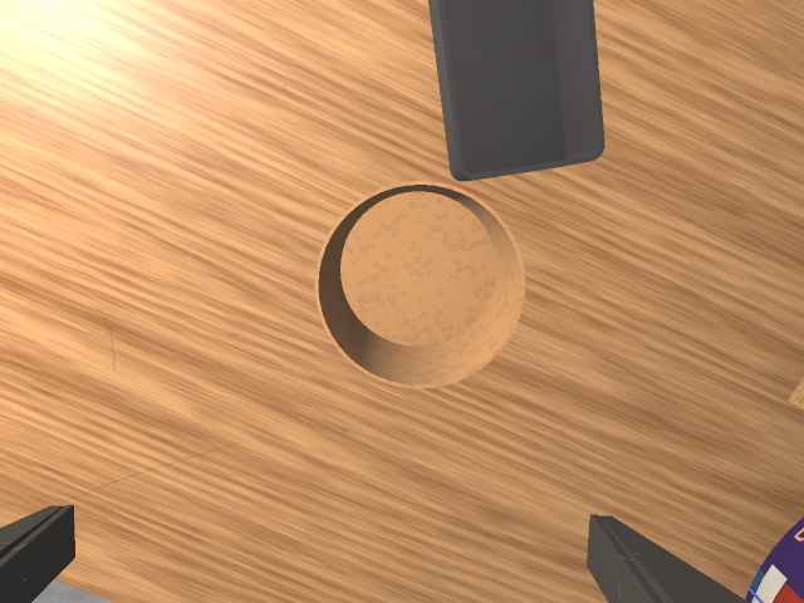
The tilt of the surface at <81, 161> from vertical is 90°.
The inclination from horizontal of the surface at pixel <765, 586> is 80°.
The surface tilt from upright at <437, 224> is 90°.
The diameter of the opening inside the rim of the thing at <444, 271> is 2.8 inches.
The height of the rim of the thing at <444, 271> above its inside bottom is 1.8 inches.
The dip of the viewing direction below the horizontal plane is 80°.
